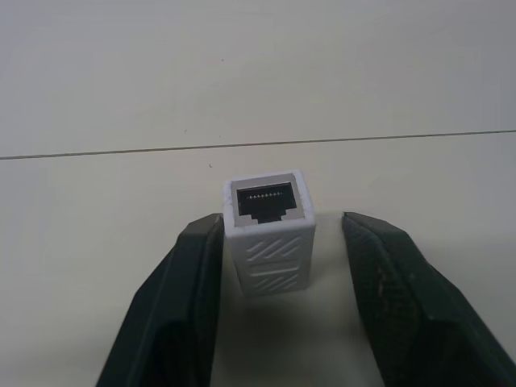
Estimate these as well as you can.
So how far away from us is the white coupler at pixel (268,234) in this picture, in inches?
I'd estimate 3.0 in.

